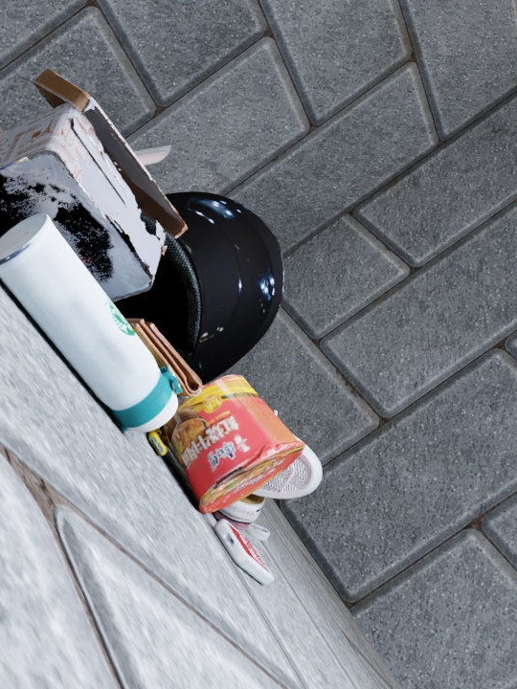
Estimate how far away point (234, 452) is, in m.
0.93
